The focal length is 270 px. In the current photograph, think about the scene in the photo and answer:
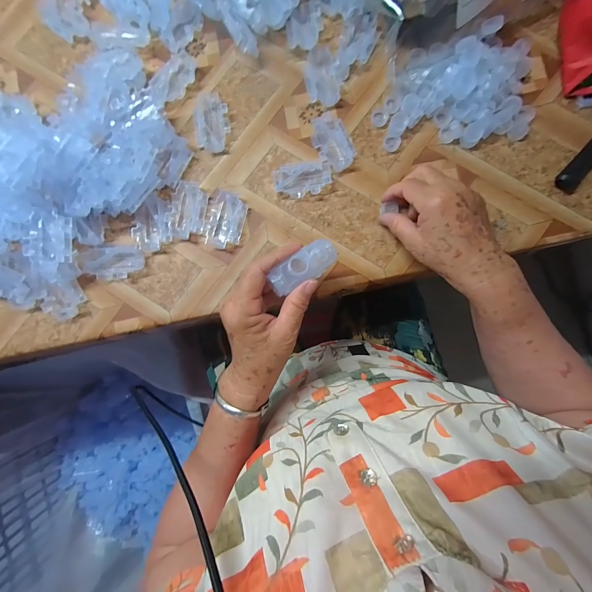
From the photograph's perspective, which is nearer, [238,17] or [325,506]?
[325,506]

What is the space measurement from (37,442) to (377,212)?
46.96 inches

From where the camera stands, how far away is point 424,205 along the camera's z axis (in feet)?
0.880

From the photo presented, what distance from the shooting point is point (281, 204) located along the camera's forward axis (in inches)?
13.44

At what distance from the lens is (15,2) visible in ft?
1.173

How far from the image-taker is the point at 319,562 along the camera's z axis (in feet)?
0.537

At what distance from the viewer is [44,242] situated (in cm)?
31.2

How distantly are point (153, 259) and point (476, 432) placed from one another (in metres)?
0.374

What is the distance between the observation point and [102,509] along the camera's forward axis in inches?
35.06

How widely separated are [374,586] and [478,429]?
12.7 centimetres

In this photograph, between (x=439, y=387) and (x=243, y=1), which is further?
(x=243, y=1)

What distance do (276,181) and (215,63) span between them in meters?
0.181

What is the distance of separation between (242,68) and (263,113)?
0.219 feet

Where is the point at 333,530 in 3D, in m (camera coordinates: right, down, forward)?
(0.024, 0.151, 0.175)

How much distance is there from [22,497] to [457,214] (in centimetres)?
127.8

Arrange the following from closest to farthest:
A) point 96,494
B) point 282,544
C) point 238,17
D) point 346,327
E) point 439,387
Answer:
point 282,544 < point 439,387 < point 238,17 < point 346,327 < point 96,494

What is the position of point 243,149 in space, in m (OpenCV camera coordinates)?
(-0.067, -0.187, 0.348)

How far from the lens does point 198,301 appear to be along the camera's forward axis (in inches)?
13.23

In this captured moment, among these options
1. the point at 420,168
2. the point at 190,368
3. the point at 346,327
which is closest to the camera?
the point at 420,168

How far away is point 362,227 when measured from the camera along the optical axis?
33.6cm

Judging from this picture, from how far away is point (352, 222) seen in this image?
13.27 inches

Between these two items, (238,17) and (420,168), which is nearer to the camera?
(420,168)

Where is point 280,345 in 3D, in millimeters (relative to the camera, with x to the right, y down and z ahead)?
(-14, 44, 246)
